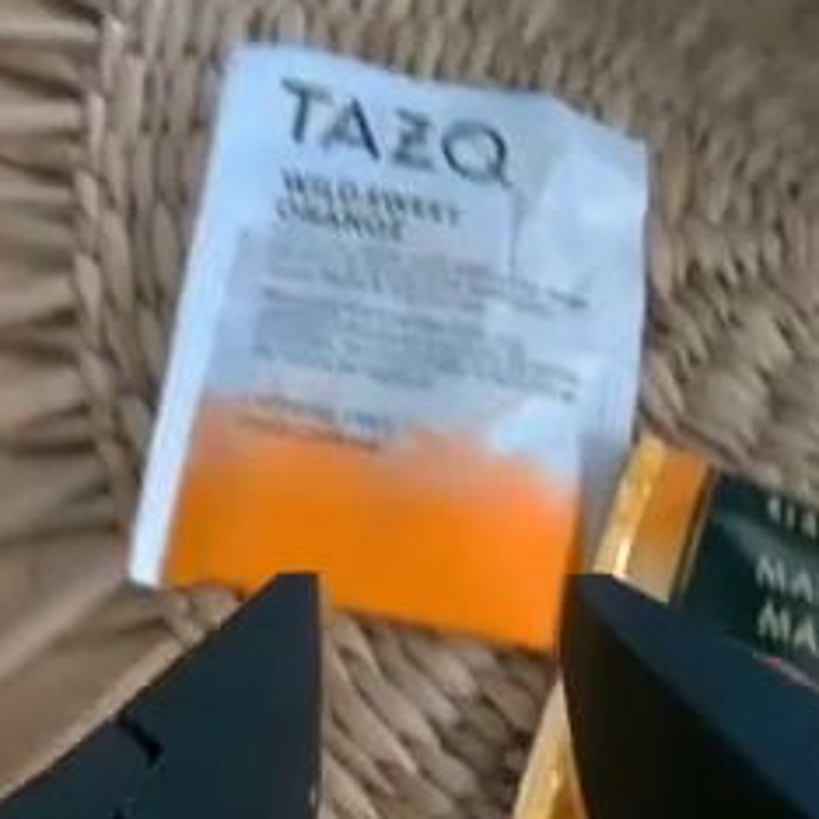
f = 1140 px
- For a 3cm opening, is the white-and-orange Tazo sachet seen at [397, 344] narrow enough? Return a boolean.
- False
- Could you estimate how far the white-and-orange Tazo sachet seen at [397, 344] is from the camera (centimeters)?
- Estimated at 16cm.
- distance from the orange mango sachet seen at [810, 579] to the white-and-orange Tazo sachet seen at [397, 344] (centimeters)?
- Straight line: 6cm.
